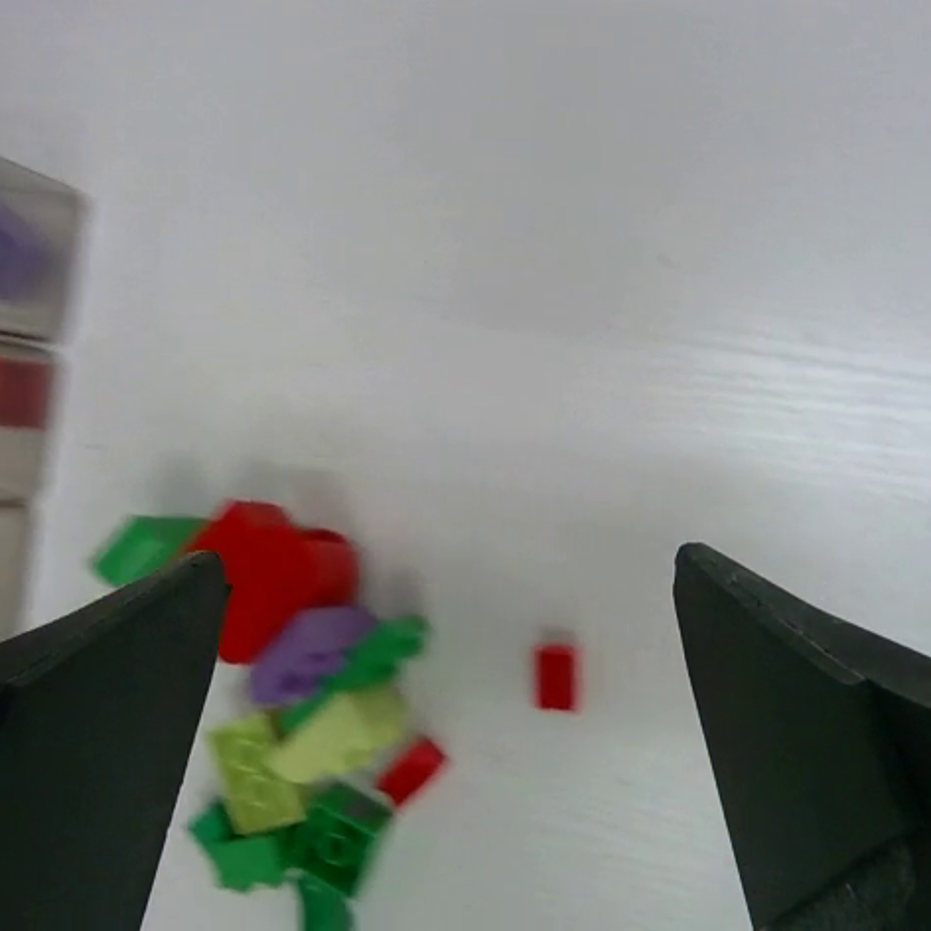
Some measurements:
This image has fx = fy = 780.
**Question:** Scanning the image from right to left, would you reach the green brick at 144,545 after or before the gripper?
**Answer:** after

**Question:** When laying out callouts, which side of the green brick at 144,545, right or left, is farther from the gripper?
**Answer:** left

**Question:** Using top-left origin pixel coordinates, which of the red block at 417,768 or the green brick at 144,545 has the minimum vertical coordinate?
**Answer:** the green brick

